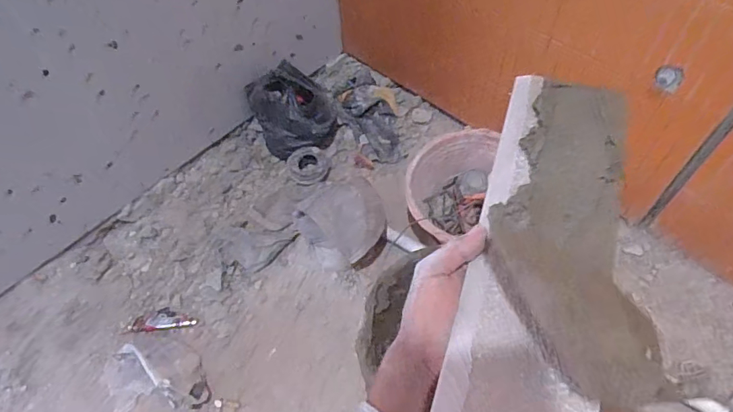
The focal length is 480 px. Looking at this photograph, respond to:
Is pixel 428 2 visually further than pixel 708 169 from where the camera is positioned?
Yes

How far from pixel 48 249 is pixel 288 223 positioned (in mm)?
458

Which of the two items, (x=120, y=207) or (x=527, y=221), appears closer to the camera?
(x=527, y=221)

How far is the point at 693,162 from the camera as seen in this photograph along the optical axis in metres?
0.787

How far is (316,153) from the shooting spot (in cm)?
106.8

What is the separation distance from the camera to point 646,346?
331 mm

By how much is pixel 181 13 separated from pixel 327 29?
381 millimetres

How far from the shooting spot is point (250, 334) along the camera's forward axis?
0.897 m

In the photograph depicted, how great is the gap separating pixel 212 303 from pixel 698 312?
2.917 ft

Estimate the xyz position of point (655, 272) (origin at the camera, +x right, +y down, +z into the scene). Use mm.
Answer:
(538, 123, 900)

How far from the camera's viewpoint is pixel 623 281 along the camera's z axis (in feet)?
2.962

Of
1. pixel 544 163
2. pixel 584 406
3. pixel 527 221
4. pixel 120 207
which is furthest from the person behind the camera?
pixel 120 207

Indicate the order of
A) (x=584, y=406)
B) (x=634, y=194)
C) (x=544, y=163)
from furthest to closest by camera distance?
(x=634, y=194)
(x=544, y=163)
(x=584, y=406)

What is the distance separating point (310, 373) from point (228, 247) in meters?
0.301

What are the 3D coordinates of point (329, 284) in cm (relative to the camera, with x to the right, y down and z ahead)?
(-7.2, 15.2, 93.5)

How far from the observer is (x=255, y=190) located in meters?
1.071

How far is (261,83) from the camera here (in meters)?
1.064

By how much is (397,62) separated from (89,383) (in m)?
0.931

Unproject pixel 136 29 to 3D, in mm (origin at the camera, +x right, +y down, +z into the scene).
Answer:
(-390, -298, 820)

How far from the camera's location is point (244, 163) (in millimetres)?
1116

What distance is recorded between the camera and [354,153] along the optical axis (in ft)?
3.652

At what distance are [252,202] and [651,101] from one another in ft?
2.509
